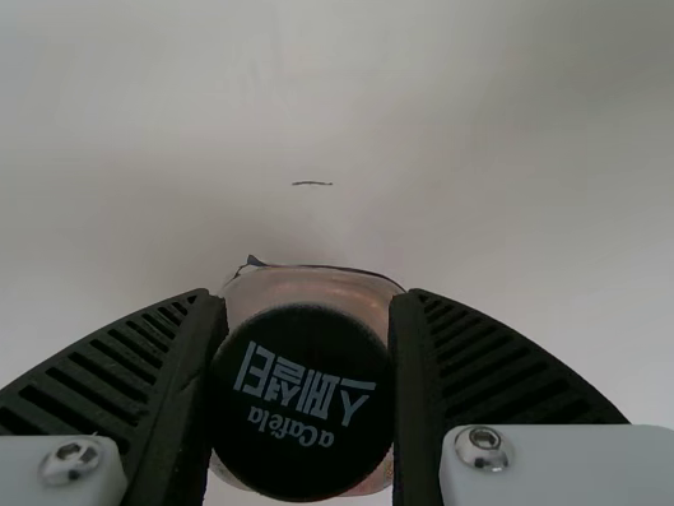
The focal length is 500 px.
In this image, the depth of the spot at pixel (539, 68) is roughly 311 mm.
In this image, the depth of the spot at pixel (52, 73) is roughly 295 mm.
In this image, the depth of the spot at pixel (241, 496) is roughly 261 mm.
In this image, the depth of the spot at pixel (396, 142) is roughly 298 mm.
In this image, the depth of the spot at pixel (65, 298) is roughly 274 mm.
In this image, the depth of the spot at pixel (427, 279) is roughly 285 mm.
